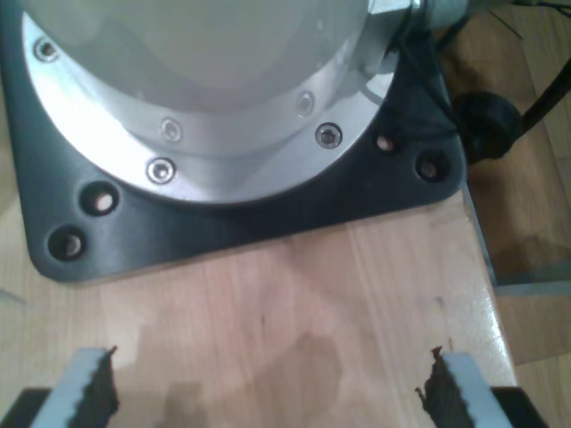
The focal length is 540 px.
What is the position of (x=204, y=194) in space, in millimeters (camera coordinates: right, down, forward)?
(-25, -7, 169)

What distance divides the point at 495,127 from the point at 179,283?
117mm

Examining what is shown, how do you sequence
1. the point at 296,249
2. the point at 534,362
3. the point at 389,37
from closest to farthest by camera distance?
the point at 389,37 → the point at 296,249 → the point at 534,362

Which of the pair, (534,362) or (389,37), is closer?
(389,37)

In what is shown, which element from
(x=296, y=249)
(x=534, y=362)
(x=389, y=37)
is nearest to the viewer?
(x=389, y=37)

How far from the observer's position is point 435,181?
0.610 ft

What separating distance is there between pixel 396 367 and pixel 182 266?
3.07 inches

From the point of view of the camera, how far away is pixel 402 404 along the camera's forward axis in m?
0.178

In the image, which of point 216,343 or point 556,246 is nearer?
point 216,343

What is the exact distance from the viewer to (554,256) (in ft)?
2.980

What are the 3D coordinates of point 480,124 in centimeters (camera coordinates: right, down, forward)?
(6.5, -3.1, 18.3)

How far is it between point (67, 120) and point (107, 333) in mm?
69

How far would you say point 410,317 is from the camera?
182 millimetres

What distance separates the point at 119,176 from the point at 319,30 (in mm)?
80

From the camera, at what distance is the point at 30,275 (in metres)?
0.178

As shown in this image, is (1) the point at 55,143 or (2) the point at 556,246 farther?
(2) the point at 556,246

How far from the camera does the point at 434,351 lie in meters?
0.177

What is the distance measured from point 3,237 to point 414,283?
0.448ft

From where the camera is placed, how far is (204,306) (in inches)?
7.06

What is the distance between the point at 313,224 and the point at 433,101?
6.0 centimetres

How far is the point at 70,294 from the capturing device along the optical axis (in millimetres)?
178

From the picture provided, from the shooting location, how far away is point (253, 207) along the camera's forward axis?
0.590ft

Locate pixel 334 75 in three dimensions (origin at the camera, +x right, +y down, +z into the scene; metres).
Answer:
(0.014, -0.042, 0.159)
